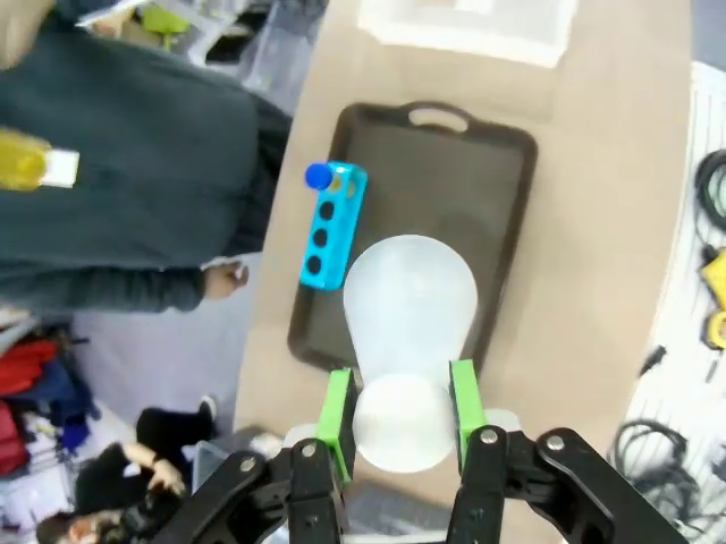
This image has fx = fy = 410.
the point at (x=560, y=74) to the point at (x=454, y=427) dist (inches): 21.3
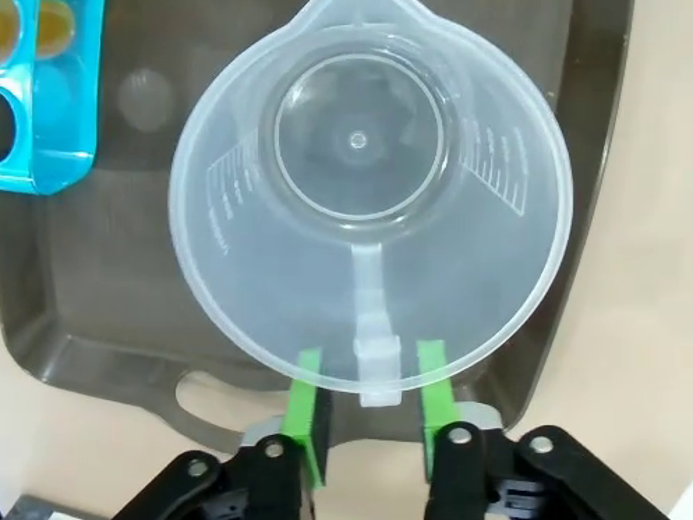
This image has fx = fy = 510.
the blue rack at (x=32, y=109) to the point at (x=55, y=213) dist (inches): 3.5
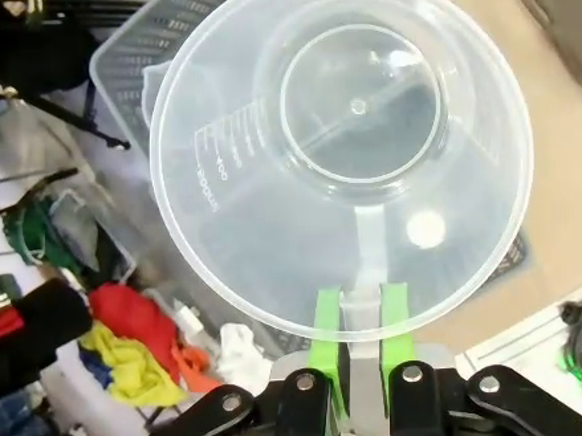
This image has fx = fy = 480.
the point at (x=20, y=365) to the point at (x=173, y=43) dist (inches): 41.8
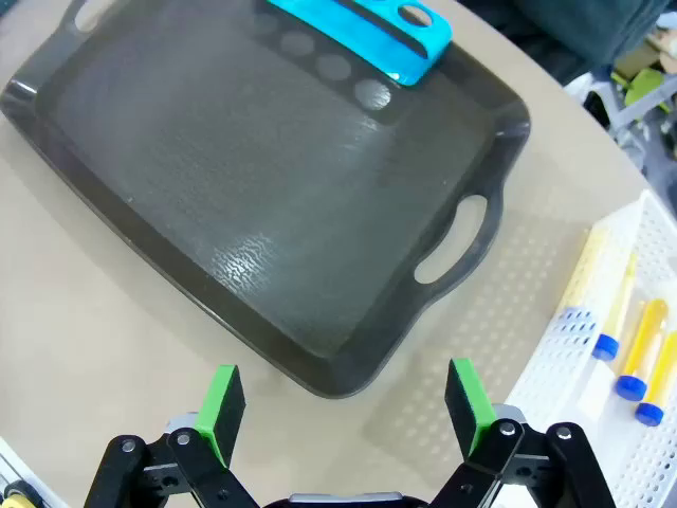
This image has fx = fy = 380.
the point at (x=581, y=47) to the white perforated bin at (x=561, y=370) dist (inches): 15.8
